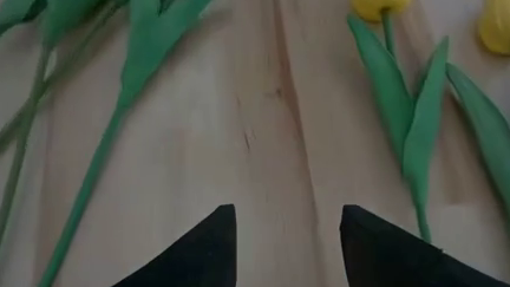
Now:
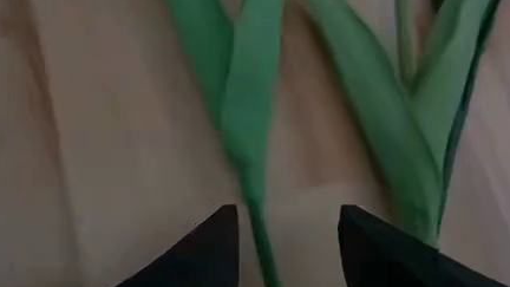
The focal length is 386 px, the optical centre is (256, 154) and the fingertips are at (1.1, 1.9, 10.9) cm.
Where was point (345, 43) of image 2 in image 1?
[480, 116]
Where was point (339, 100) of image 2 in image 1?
[475, 153]
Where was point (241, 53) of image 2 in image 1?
[417, 123]
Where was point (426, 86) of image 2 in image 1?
out of view
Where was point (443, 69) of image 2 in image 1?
out of view
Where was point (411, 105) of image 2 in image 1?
out of view
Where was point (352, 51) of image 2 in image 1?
[486, 125]
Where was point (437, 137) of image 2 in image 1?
out of view
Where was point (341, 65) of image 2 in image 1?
[478, 132]
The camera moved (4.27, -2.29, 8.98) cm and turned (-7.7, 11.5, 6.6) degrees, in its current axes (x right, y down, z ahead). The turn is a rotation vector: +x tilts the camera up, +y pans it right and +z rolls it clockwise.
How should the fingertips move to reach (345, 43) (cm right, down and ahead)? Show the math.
Same point in image 1: (480, 116)
Lens distortion: small, but the parallax is too slight for a reliable depth
Depth by eye ≈ 13.0 cm
Right of the camera = (x - centre x) * depth / focal length = (345 - 256) * 13.0 / 386 = 3.0 cm
Down from the camera = (y - centre y) * depth / focal length = (43 - 154) * 13.0 / 386 = -3.7 cm
From the fingertips = (right, down, depth) - fingertips = (3.0, -3.7, 13.0) - (1.1, 1.9, 10.9) = (1.9, -5.6, 2.1) cm
Would closing now pinch that exact spot? no
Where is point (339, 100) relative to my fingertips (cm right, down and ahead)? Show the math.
Same point in image 1: (475, 153)
Lens distortion: too large to triangulate
Depth by eye ≈ 13.4 cm
Right of the camera = (x - centre x) * depth / focal length = (339 - 256) * 13.4 / 386 = 2.9 cm
Down from the camera = (y - centre y) * depth / focal length = (100 - 154) * 13.4 / 386 = -1.9 cm
From the fingertips = (right, down, depth) - fingertips = (2.9, -1.9, 13.4) - (1.1, 1.9, 10.9) = (1.8, -3.8, 2.5) cm
Would closing now pinch that exact spot? no
